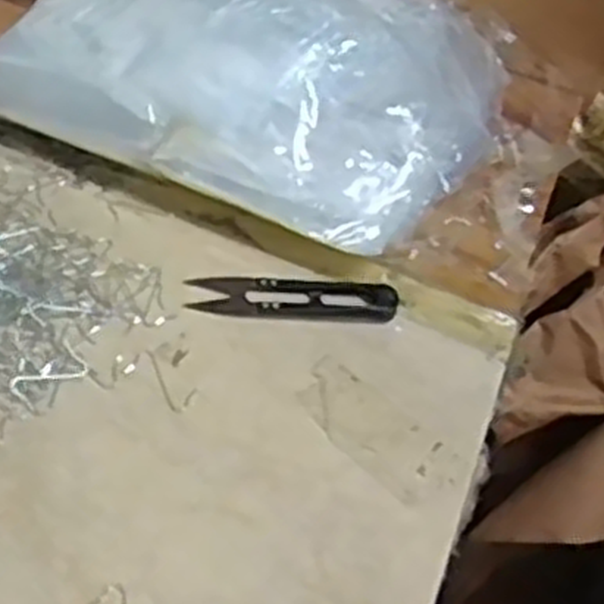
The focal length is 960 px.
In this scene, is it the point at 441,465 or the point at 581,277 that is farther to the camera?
the point at 581,277

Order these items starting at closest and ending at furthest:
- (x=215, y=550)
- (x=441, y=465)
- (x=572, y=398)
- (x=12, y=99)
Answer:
(x=215, y=550) → (x=441, y=465) → (x=12, y=99) → (x=572, y=398)

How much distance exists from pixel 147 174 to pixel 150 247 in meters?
0.05

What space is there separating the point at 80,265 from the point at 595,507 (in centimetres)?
32.4

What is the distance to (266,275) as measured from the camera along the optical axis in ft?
1.63

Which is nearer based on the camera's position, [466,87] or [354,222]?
[354,222]

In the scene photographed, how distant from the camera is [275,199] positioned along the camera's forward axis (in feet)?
1.59

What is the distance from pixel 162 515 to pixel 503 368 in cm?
18.3

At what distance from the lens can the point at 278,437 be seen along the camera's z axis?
0.44m

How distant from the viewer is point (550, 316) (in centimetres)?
57.3

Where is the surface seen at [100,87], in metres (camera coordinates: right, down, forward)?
(-0.107, -0.114, 0.497)

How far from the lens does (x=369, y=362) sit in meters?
0.47

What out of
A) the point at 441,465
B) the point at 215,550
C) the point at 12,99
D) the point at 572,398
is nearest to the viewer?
the point at 215,550

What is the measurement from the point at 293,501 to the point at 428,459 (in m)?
0.07

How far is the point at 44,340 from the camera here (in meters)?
0.45

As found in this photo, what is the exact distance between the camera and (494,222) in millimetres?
534

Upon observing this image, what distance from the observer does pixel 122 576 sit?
0.39m

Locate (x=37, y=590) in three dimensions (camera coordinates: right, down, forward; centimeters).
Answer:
(-10.3, 11.0, 38.0)

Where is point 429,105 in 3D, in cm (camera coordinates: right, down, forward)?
(6.9, -10.6, 51.8)

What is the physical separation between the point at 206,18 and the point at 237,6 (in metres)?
0.02

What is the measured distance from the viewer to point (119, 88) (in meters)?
0.50

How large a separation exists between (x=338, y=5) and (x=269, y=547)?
30.2 centimetres

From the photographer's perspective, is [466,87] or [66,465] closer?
[66,465]
